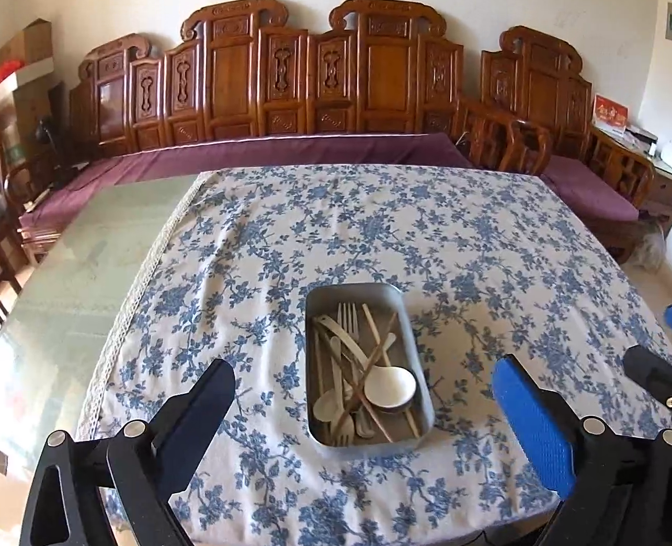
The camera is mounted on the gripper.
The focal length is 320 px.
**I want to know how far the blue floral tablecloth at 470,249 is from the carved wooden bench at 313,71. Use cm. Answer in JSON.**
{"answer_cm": 112.1}

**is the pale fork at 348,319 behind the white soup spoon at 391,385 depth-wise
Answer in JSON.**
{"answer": true}

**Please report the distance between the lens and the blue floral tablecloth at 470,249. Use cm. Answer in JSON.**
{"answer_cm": 55.0}

